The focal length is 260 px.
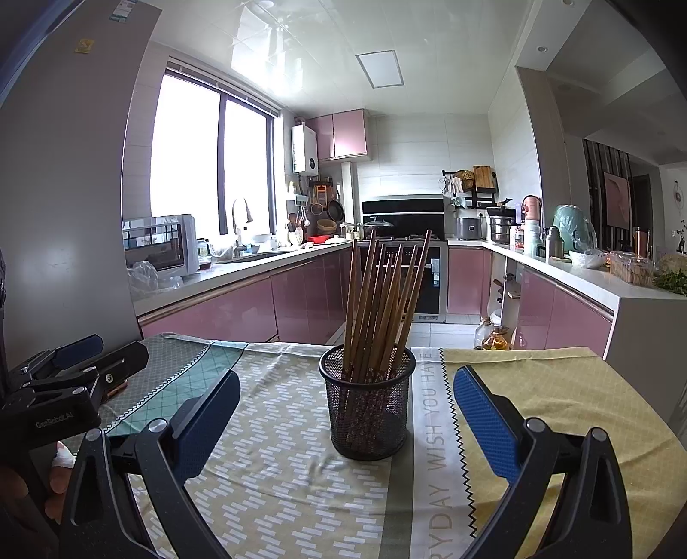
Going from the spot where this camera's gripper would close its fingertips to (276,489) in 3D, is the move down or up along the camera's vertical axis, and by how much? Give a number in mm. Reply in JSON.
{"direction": "down", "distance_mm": 138}

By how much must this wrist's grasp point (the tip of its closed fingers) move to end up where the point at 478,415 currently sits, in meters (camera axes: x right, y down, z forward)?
(0.048, 0.007, -0.048)

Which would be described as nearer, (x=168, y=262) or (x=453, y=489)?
(x=453, y=489)

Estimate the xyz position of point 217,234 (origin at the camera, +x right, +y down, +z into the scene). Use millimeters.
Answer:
(-922, -462, 1722)

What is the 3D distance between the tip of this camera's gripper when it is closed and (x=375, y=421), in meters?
0.11

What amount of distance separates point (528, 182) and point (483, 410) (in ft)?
6.96

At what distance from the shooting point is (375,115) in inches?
98.03

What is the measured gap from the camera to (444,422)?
26.3 centimetres

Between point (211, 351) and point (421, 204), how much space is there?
260.9cm

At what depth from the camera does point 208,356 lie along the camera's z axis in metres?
0.44

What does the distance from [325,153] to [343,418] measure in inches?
114.51

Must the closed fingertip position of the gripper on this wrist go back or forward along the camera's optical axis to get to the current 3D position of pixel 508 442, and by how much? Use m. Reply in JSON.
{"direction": "back", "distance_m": 0.070}

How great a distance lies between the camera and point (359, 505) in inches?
6.74

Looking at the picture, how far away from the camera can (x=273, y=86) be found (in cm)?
170.1

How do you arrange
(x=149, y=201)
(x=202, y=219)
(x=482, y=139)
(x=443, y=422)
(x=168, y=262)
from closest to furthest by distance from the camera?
(x=443, y=422) → (x=168, y=262) → (x=149, y=201) → (x=202, y=219) → (x=482, y=139)

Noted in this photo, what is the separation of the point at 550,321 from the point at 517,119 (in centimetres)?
168.1

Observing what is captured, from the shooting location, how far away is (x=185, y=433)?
0.205 ft

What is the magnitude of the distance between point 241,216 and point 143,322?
3.699ft

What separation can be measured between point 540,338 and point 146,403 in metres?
1.28

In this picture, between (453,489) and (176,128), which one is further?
(176,128)

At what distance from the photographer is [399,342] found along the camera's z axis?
0.25 meters

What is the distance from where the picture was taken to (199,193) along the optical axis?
4.910 ft

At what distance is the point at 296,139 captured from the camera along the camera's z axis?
7.534 ft

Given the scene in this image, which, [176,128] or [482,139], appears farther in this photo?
[482,139]

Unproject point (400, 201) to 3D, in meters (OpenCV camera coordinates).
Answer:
(0.590, -1.027, 2.633)

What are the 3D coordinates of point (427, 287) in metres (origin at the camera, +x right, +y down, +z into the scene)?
(0.765, -0.092, 2.367)

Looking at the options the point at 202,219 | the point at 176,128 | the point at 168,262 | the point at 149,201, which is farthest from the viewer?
the point at 202,219
